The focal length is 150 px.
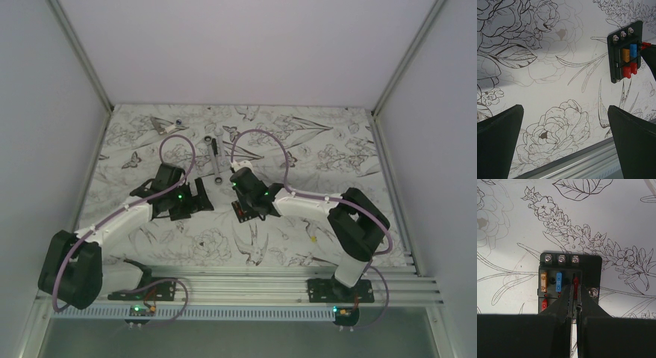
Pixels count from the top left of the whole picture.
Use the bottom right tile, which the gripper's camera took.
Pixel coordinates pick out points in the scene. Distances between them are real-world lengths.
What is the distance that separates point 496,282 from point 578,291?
116mm

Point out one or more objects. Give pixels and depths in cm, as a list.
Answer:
- fuse box (589, 273): 17.1 cm
- floral counter (645, 222): 16.5 cm

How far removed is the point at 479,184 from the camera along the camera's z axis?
0.559 feet

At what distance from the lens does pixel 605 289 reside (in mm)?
181

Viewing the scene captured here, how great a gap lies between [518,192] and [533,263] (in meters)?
0.08

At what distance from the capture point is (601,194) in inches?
6.43

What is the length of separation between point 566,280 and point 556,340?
0.441 feet

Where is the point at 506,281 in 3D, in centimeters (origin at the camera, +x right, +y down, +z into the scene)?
(-7.2, 1.6, 18.7)

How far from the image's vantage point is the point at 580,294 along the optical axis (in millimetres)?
112

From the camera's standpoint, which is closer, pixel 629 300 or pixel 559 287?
pixel 559 287

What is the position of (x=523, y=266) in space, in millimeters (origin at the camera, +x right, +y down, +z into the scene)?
(-51, -3, 183)

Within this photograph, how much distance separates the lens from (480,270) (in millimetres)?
187

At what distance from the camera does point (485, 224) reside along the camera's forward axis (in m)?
0.18

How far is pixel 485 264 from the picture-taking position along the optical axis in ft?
0.61

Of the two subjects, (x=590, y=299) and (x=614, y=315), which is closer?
(x=590, y=299)

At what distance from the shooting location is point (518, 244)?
0.18m

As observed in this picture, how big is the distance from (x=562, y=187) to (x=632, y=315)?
17.1cm

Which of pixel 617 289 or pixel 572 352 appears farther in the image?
pixel 617 289
